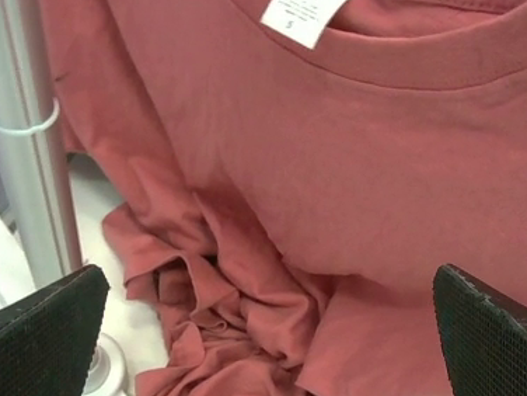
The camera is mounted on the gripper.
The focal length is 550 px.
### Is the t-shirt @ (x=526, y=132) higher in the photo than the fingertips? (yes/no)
yes

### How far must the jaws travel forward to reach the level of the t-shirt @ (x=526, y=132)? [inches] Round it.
2

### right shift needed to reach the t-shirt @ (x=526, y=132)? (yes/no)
yes

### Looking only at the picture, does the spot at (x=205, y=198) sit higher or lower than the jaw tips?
higher

